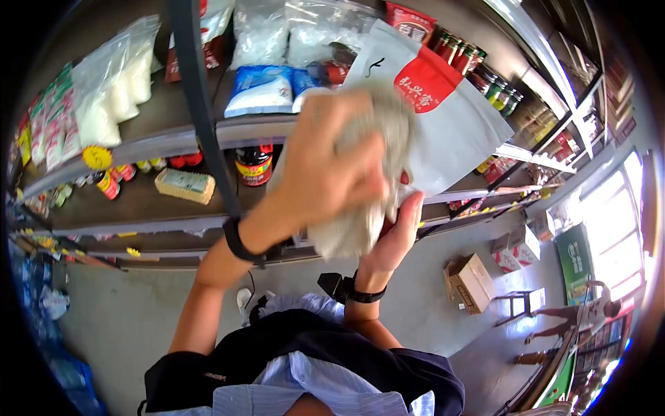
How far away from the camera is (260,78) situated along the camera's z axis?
1.128ft

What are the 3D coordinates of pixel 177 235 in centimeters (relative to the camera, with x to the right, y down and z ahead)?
(-78.5, 15.8, 87.1)

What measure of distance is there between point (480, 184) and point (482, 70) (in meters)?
0.660

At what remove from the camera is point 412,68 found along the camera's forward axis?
0.459 ft

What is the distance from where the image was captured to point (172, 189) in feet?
1.726

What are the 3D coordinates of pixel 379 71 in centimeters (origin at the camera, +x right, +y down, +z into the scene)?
(4.3, -11.8, 16.1)

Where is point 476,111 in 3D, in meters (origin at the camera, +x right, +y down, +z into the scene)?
(0.107, -0.068, 0.120)

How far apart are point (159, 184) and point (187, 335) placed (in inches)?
21.47

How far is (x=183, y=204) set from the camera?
2.243 feet

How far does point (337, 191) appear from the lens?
151 mm

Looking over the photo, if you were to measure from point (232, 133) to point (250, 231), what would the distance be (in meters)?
0.203

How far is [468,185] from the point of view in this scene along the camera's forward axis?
3.253ft

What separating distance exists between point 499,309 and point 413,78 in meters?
2.484

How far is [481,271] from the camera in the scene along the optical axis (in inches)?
58.72

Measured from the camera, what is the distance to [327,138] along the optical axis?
5.28 inches

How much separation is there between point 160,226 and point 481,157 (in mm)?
1118

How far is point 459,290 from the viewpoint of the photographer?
4.787 feet
